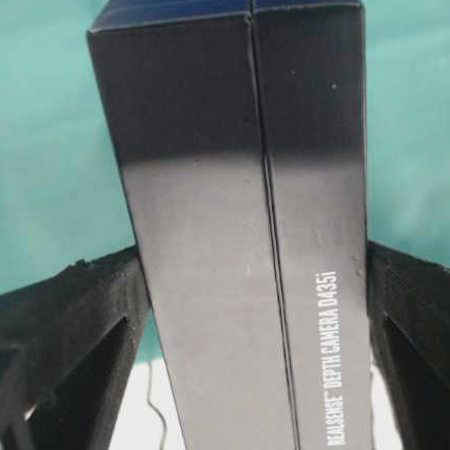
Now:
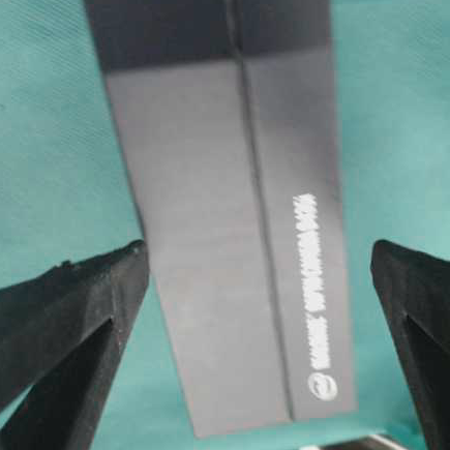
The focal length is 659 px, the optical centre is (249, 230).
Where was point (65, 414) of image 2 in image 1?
on the gripper
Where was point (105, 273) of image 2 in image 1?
on the gripper
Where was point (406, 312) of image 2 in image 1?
on the gripper
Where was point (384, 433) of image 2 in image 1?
hidden
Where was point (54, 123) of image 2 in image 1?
hidden
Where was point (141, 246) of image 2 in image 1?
on the gripper
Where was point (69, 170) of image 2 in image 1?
hidden
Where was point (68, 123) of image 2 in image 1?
hidden
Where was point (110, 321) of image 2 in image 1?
on the gripper
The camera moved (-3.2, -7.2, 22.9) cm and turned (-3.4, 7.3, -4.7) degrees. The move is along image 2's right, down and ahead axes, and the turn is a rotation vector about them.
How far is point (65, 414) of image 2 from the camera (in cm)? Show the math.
In image 1: it moves with the camera, so can't triangulate
Depth: about 12.7 cm
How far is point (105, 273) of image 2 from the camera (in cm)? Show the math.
In image 1: it moves with the camera, so can't triangulate
Depth: about 13.2 cm
